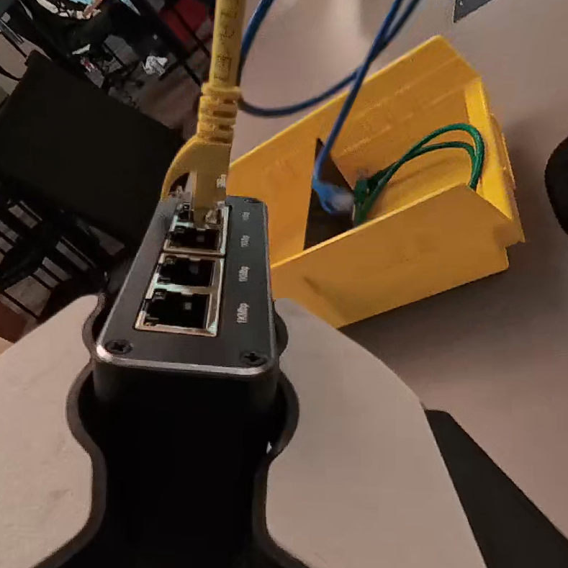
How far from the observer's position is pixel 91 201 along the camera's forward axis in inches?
42.10

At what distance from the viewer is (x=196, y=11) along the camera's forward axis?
4.598 m

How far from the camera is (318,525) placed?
0.239ft

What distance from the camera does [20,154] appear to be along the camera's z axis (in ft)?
3.369

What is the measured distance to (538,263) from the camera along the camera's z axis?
465 mm

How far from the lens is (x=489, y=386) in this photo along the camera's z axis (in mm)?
416
